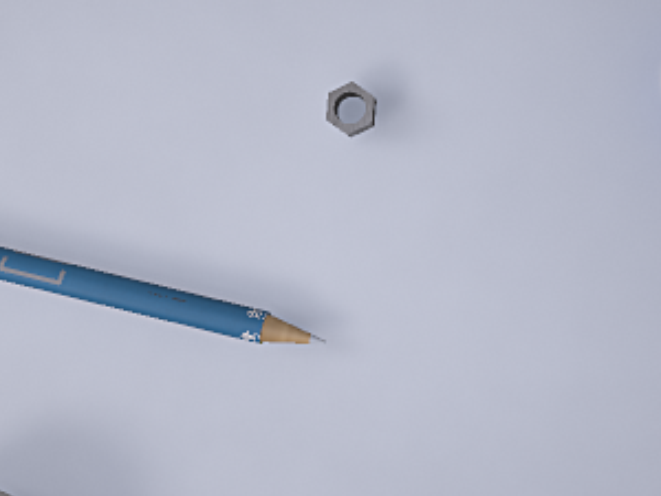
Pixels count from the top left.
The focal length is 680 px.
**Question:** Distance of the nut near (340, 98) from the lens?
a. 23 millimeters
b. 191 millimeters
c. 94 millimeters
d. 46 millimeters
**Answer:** b. 191 millimeters

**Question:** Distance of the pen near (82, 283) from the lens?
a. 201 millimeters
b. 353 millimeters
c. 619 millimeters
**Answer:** a. 201 millimeters

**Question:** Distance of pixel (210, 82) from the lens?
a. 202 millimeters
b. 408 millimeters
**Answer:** a. 202 millimeters

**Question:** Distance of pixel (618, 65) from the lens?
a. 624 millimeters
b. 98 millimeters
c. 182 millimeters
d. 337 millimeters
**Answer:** c. 182 millimeters

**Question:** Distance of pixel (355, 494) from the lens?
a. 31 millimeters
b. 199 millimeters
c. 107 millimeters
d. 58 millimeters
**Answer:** b. 199 millimeters

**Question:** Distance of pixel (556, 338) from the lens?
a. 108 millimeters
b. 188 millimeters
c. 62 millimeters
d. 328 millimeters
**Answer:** b. 188 millimeters

